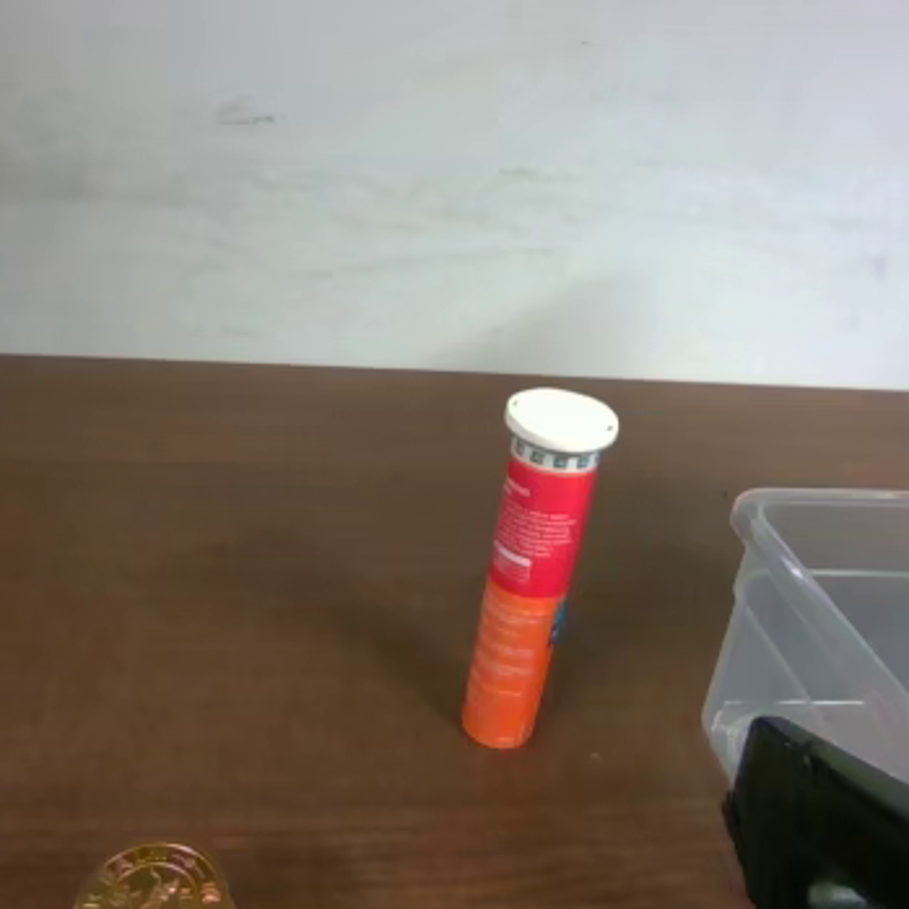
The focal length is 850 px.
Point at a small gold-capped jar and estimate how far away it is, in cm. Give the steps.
Position in the image: (157, 894)
Edge pixels: (81, 889), (227, 889)
Apparent size = 227 − 81 = 146 px
Real size ≈ 3.6 cm
Depth = focal length × real size / apparent size = 850 × 3.6 / 146 = 21.0 cm
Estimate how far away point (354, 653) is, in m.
0.362
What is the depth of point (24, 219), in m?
0.575
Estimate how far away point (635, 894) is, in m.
0.269
